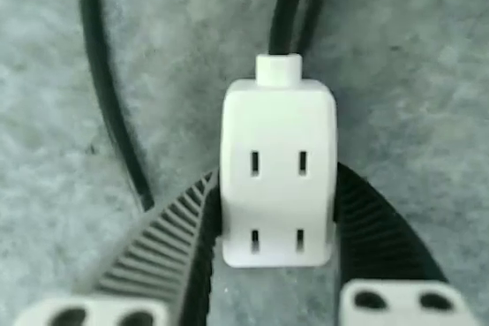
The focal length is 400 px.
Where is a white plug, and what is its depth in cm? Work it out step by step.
Location: (279, 125)
Edge pixels: (278, 56), (278, 266)
Span in the image = 266 − 56 = 210 px
Physical span ≈ 5.5 cm
Depth = focal length × physical span ÷ span in the image = 400 × 5.5 ÷ 210 = 10.5 cm
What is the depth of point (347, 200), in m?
0.10
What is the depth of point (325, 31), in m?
0.11
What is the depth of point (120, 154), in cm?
11.7
